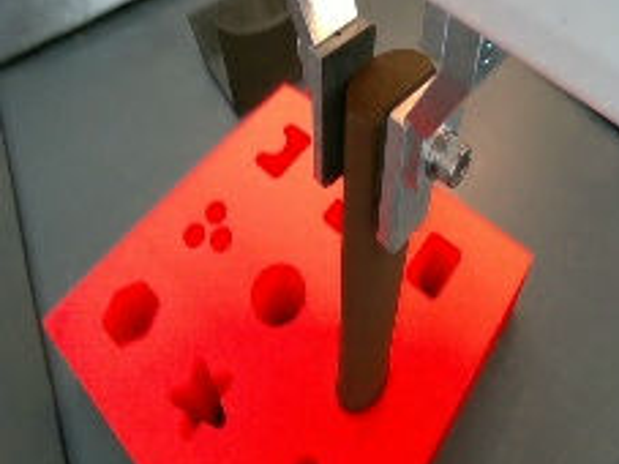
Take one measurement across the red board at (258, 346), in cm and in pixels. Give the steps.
Physical size ≈ 23.3 cm
Edges: (116, 250), (429, 463)
Size in pixels = √((429 − 116)² + (463 − 250)²) = 379 px
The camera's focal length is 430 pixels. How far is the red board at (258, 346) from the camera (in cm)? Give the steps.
Distance from the camera = focal length × physical size ÷ size in pixels = 430 × 23.3 ÷ 379 = 26.4 cm
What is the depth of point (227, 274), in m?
0.284
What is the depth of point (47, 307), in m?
0.339
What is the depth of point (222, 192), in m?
0.316
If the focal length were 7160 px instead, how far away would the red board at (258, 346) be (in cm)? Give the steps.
Distance from the camera = focal length × physical size ÷ size in pixels = 7160 × 23.3 ÷ 379 = 440.2 cm
